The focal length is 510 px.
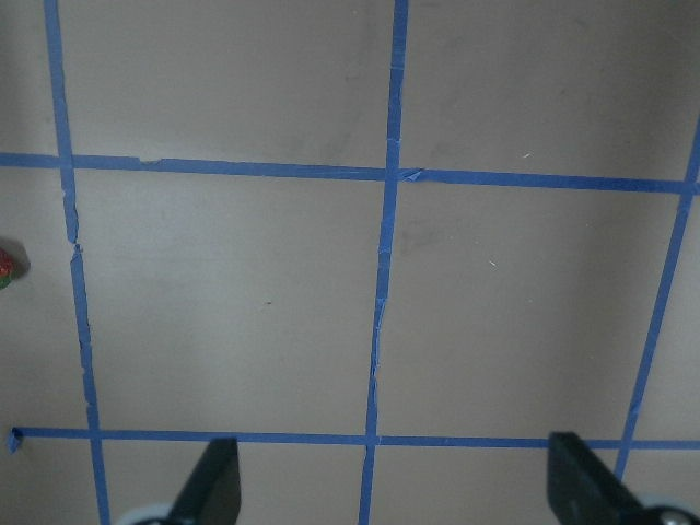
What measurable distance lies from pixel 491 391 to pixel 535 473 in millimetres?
100

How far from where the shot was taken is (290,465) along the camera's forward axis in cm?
46.1

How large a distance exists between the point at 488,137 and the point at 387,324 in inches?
6.61

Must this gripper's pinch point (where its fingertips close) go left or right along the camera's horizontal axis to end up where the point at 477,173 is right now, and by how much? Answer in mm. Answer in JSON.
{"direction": "right", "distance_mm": 84}

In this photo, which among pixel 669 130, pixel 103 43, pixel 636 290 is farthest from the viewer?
pixel 636 290

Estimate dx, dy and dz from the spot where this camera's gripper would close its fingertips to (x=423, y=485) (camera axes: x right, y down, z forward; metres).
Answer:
(0.055, 0.148, 0.312)

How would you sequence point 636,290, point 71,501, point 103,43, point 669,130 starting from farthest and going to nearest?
point 71,501, point 636,290, point 669,130, point 103,43

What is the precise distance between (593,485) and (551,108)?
322 millimetres

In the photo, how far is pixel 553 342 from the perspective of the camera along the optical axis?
43.4 centimetres

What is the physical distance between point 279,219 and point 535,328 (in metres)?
0.232

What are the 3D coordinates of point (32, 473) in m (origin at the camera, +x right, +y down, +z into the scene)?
(-0.287, 0.188, 0.453)

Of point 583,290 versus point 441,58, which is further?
point 583,290

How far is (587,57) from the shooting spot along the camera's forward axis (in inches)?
14.43

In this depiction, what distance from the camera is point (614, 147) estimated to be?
38.6 centimetres

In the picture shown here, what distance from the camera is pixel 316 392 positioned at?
0.440 meters

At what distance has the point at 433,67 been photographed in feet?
1.199

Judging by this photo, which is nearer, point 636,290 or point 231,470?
point 231,470

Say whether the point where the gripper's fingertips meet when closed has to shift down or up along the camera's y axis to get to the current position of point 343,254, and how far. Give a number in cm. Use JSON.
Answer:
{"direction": "up", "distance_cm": 6.6}

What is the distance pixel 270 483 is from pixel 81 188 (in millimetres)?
301

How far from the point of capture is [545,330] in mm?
430

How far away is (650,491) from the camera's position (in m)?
0.483

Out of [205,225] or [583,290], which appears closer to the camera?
[205,225]

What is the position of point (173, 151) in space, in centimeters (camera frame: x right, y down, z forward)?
(-13.2, -8.4, 37.6)

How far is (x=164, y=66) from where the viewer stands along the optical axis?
1.177 ft

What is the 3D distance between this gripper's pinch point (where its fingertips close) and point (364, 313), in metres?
0.260

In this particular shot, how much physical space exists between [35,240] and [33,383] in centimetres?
12.7

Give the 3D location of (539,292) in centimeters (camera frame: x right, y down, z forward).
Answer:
(15.5, 2.3, 42.0)
